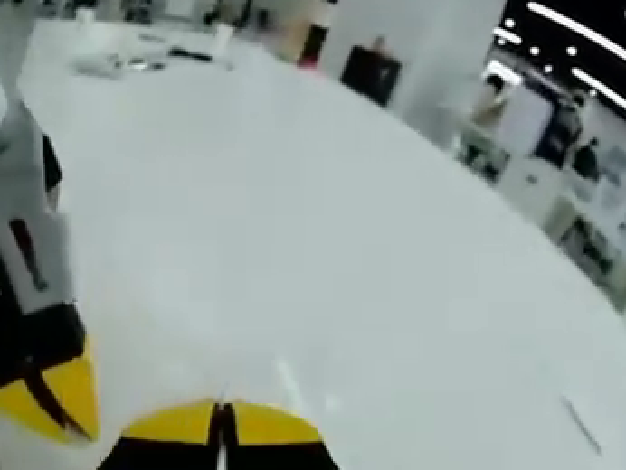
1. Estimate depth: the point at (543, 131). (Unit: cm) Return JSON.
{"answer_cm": 205.7}
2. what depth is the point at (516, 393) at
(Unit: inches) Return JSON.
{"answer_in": 11.4}
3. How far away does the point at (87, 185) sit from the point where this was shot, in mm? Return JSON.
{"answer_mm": 282}
